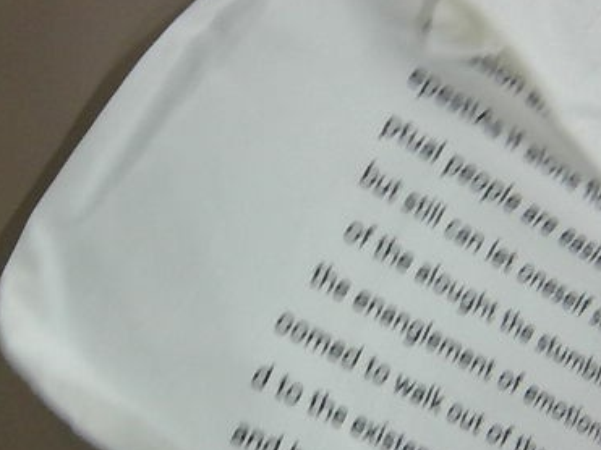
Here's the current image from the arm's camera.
- Now find how far the spot at [282, 46] is from the spot at [407, 326].
[A] 4.5 inches
[B] 3.0 inches
- A
- Determine the distance from the spot at [255, 424] to the spot at [52, 174].
[A] 8.4 inches
[B] 4.4 inches
- B
- If I'm looking through this camera, how far away is the spot at [407, 326]?
[A] 7.2 inches
[B] 11.0 inches
[C] 25.6 inches
[D] 16.8 inches
- B
